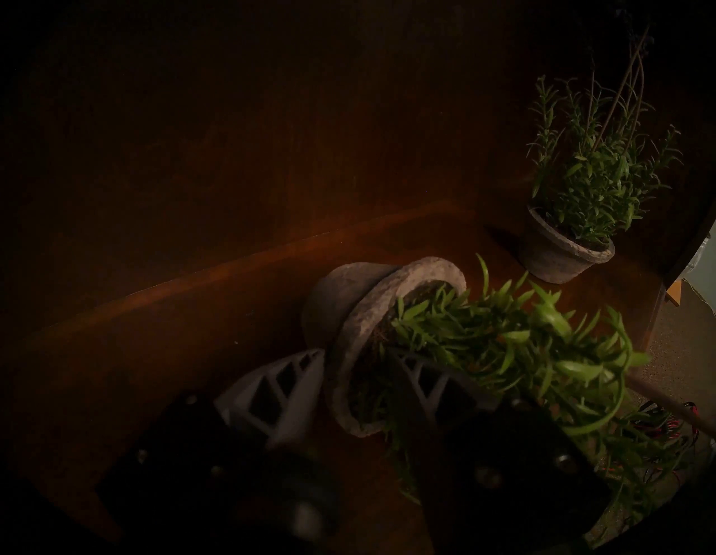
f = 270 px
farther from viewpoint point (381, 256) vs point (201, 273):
Point (381, 256).
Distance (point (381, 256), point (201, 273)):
16.3 centimetres.
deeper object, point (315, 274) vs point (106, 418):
Point (315, 274).
